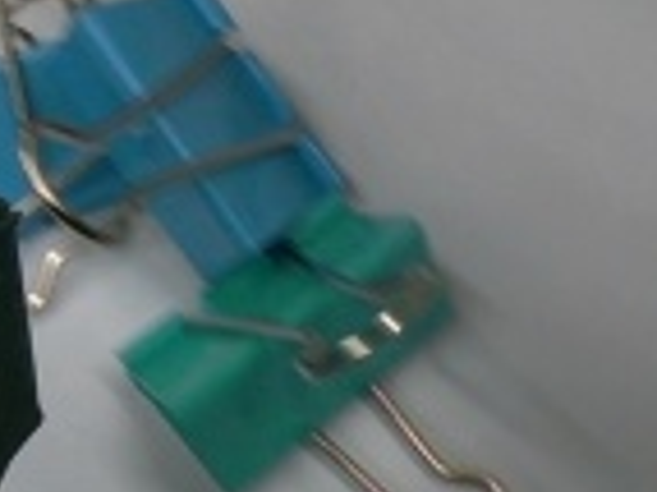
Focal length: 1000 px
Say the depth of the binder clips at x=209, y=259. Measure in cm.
Looks like 15.3 centimetres.
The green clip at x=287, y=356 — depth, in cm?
Somewhere near 14.1 centimetres.
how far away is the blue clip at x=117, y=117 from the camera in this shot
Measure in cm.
Estimated at 15.2 centimetres.
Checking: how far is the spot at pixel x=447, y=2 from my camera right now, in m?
Depth: 0.187 metres.
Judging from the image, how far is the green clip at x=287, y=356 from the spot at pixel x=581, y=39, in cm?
8.4 centimetres
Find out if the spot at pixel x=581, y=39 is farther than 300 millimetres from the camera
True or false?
false
